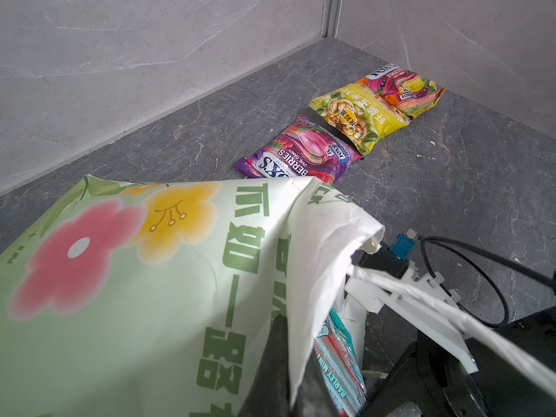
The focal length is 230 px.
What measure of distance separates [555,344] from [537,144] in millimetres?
452

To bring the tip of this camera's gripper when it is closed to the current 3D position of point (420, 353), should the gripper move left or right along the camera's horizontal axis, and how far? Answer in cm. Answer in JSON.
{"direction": "right", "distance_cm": 10.1}

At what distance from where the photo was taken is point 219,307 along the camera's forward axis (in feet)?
0.372

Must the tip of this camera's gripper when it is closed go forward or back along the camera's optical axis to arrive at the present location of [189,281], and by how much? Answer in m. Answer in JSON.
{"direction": "forward", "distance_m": 0.023}

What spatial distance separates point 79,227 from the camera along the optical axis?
0.503 feet

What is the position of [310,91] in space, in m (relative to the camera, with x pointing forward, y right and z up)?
(0.479, 0.069, 0.232)

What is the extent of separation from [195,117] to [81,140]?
7.20 inches

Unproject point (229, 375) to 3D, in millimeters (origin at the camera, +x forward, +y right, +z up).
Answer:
(105, -20, -67)

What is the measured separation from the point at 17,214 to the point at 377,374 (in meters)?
0.473

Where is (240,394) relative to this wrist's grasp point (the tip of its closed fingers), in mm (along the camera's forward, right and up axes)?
(6, -20, -26)

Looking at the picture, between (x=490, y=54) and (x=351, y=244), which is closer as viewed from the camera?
(x=351, y=244)

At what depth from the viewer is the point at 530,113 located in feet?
1.474

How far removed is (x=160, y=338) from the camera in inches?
4.37

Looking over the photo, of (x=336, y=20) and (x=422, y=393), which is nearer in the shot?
(x=422, y=393)

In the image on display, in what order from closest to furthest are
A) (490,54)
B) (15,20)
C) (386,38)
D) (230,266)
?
(230,266) → (15,20) → (490,54) → (386,38)

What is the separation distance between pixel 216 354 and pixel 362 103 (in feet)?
1.258

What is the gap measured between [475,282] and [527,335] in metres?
0.159

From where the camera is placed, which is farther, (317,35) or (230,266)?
(317,35)

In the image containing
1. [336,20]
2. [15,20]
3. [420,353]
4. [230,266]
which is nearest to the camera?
[230,266]

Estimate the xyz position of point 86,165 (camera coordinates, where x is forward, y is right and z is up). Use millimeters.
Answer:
(371, -292, 62)

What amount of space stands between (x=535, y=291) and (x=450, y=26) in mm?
508

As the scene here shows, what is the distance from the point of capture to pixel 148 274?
123 millimetres

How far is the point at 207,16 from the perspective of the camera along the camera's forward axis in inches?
16.51

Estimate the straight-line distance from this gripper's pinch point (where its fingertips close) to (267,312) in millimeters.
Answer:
18

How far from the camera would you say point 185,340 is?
0.110 meters

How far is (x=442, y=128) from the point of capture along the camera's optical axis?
416 mm

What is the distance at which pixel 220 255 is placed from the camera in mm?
123
